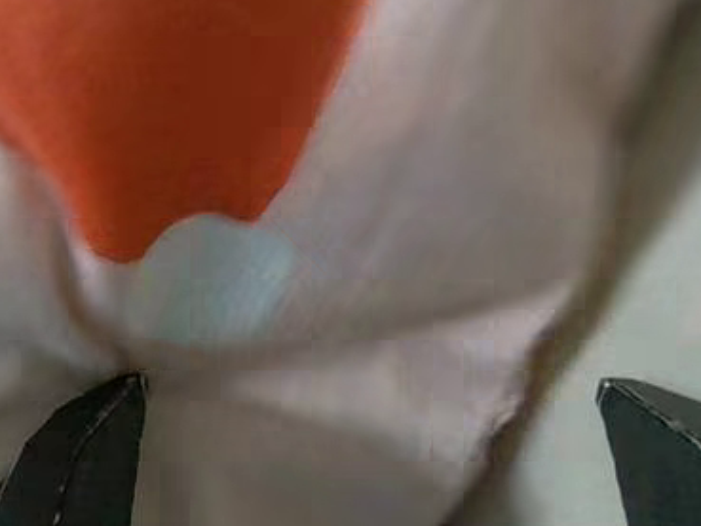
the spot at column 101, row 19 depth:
0.07 m
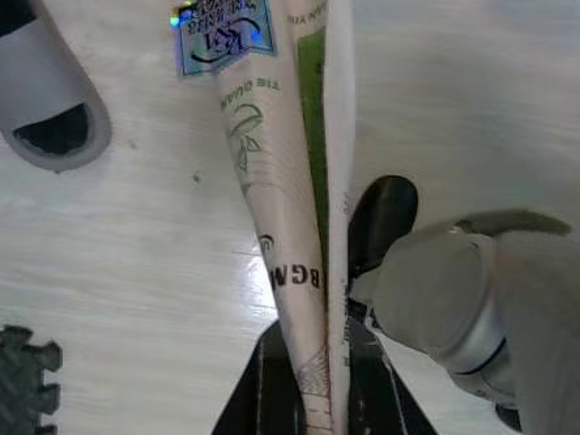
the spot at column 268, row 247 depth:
0.08 m
